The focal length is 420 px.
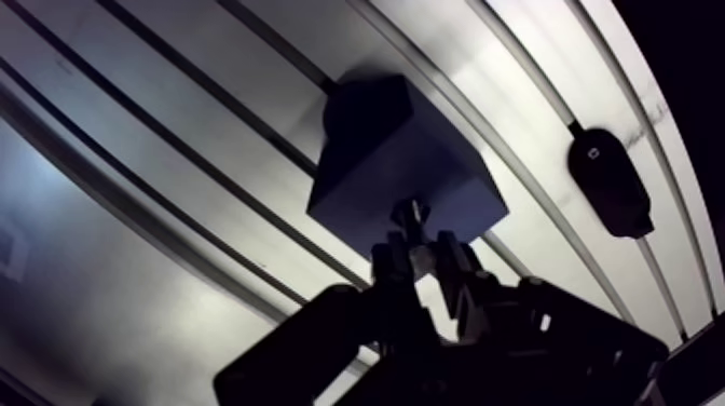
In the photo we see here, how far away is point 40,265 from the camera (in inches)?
12.87

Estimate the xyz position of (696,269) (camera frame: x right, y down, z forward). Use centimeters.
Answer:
(35.7, 6.4, 30.8)

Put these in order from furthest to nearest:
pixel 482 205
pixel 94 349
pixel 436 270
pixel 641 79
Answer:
pixel 94 349
pixel 641 79
pixel 482 205
pixel 436 270

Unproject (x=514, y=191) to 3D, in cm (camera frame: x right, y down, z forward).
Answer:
(11.7, -1.1, 27.4)

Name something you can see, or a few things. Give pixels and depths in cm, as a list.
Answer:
- dark blue block (388, 151): 18.5 cm
- slotted desk (107, 282): 33.0 cm

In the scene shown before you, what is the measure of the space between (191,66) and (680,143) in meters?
0.36

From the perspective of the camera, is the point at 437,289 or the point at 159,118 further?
the point at 437,289

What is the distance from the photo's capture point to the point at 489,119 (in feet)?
0.81

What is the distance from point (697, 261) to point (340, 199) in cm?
38.1

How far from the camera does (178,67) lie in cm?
23.9

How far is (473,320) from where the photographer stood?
4.92 inches

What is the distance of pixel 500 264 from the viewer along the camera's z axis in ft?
1.02

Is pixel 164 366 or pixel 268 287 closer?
pixel 268 287

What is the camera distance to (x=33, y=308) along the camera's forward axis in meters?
0.36

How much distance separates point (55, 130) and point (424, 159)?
278mm

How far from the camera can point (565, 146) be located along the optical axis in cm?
25.4

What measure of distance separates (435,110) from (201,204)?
0.18 metres

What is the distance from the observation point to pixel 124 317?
0.36 meters
